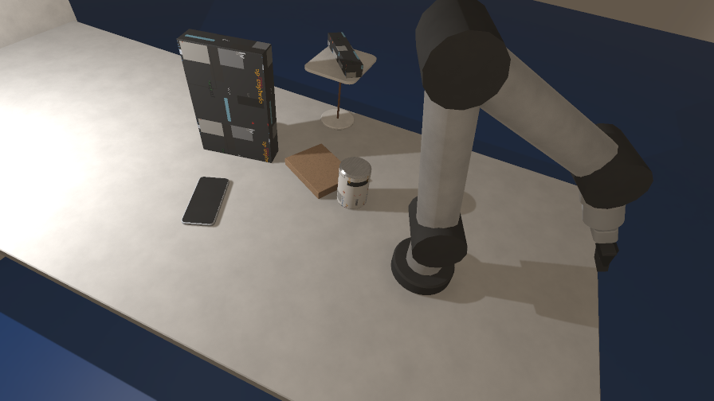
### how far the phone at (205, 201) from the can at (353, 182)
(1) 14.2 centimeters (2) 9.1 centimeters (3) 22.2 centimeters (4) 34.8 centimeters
4

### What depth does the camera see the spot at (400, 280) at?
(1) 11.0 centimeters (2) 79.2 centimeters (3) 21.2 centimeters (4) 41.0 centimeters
2

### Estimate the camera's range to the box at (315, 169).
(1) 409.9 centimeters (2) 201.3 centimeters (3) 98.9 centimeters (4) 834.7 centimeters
3

